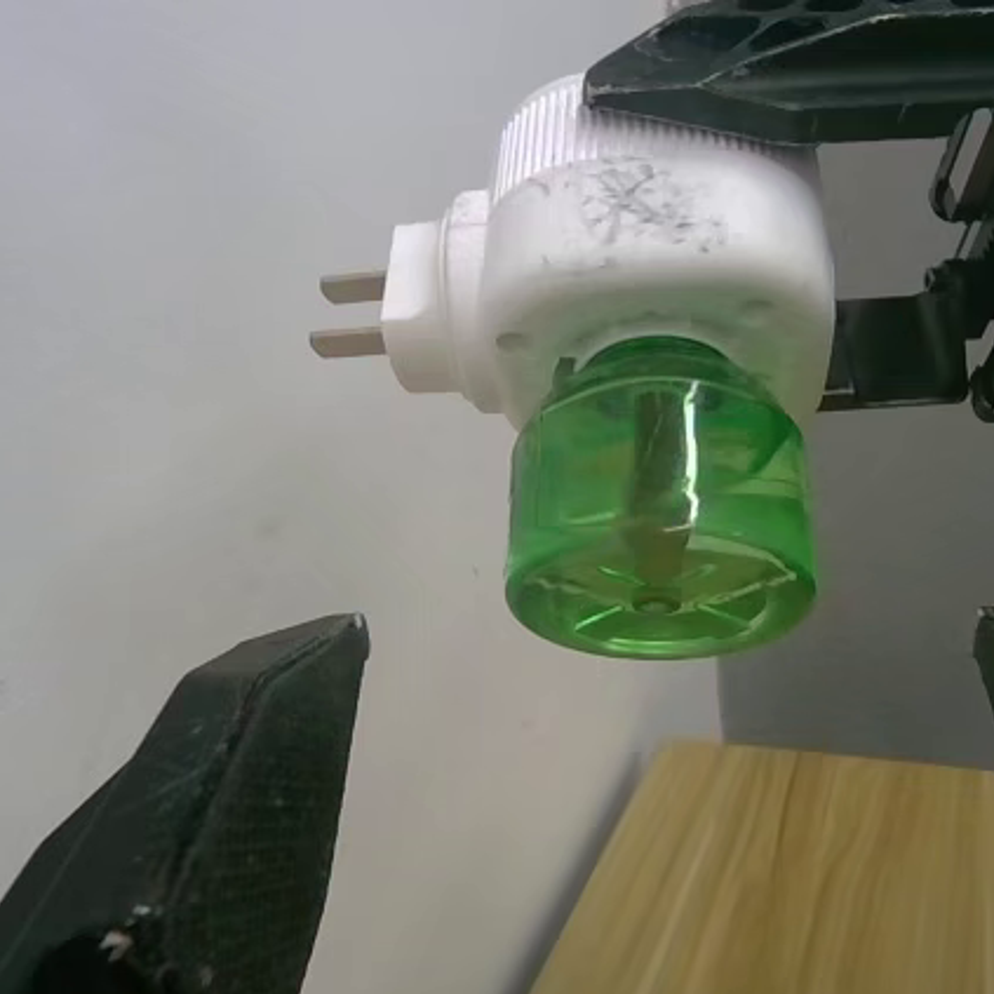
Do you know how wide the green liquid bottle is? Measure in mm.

36 millimeters

